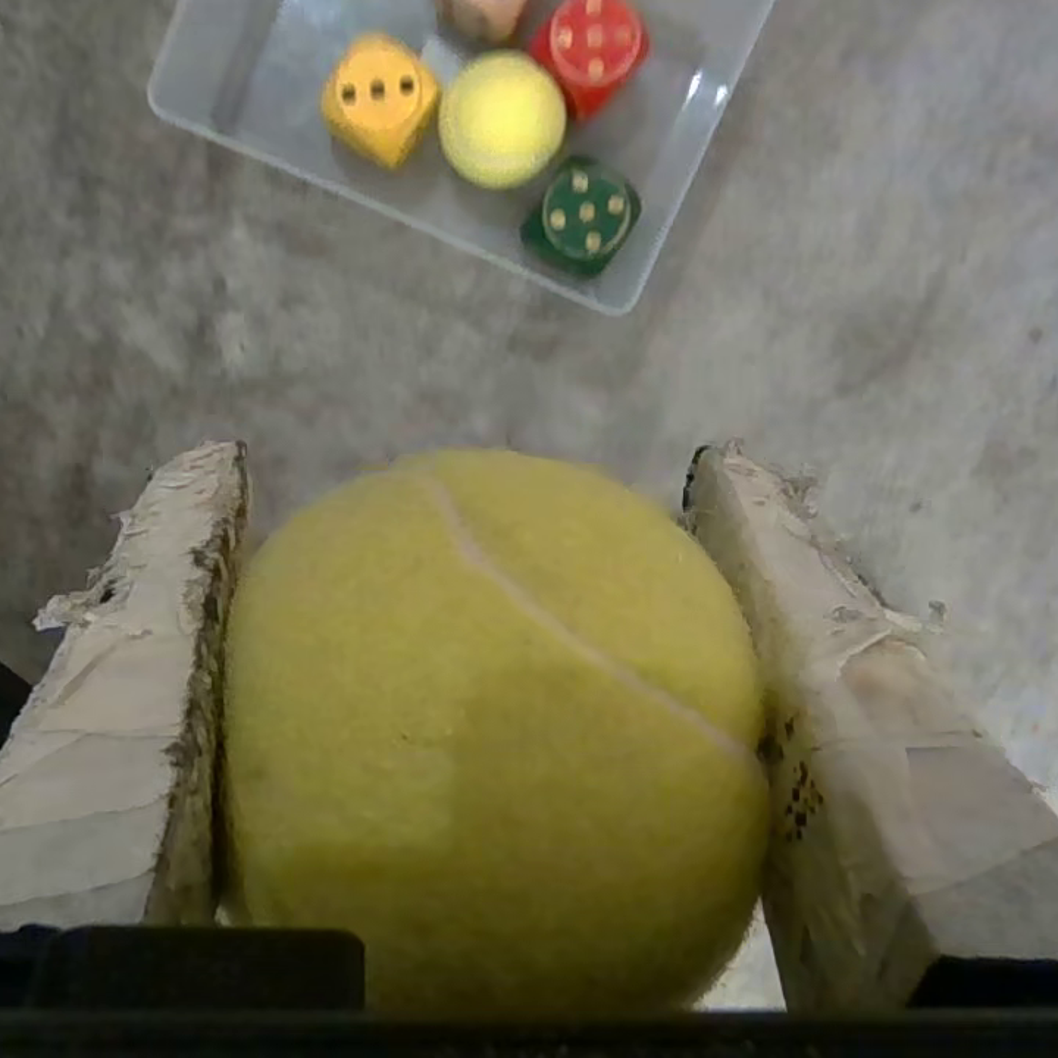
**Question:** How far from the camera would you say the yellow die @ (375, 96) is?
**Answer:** about 476 mm

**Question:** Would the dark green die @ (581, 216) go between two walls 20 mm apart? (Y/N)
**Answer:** N

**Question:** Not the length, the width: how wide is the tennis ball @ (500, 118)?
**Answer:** about 65 mm

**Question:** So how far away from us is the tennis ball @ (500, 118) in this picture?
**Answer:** about 470 mm

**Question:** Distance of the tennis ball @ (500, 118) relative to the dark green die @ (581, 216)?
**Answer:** about 63 mm

